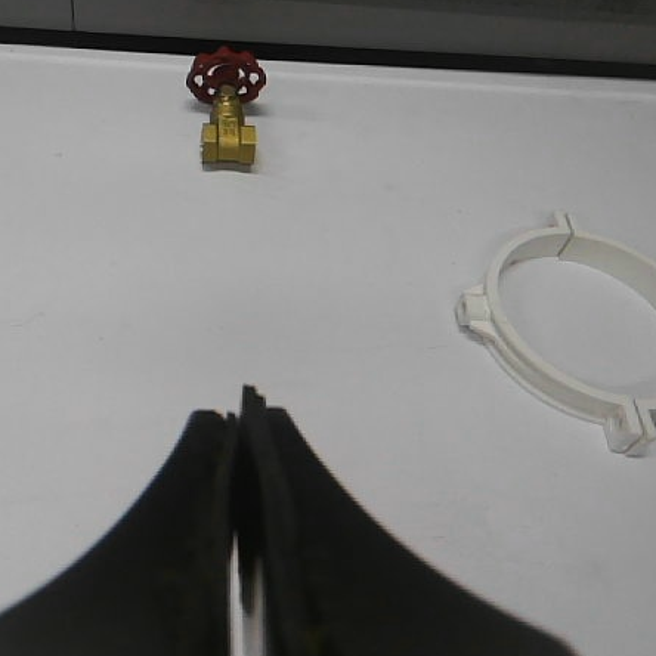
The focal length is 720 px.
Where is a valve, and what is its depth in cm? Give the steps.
Pixel: (226, 79)
Edge pixels: (220, 161), (228, 48)
Apparent size = √((228 - 220)² + (161 - 48)²) = 113 px
Physical size ≈ 7.5 cm
Depth = focal length × physical size / apparent size = 720 × 7.5 / 113 = 47.8 cm
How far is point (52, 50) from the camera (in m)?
0.529
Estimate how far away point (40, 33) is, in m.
0.535
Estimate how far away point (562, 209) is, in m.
0.473
